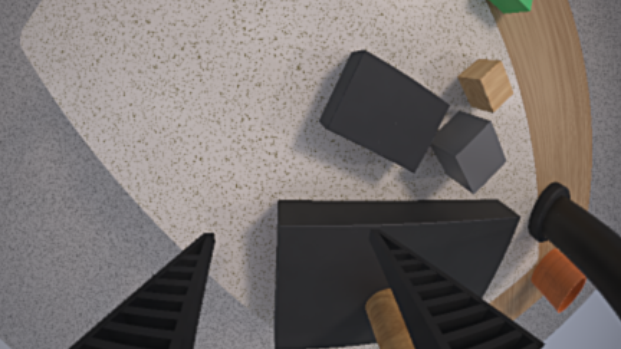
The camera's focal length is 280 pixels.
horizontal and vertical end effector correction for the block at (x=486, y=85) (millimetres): 168 right / 66 up
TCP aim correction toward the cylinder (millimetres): 90 right / 128 down
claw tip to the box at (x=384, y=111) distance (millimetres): 126
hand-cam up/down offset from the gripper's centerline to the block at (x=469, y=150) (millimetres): 12 up
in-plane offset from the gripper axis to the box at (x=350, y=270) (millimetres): 59 right / 97 down
